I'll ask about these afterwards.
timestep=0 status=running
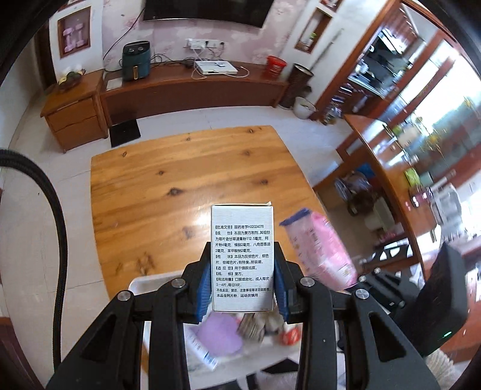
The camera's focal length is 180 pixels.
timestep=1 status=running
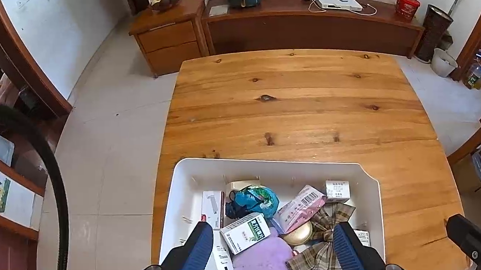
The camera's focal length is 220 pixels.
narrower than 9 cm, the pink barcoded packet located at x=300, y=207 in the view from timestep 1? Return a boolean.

true

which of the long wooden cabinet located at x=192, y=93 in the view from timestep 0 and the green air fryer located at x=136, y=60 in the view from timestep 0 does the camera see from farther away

the long wooden cabinet

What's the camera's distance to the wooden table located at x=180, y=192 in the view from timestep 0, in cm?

I'd estimate 42.8 cm.

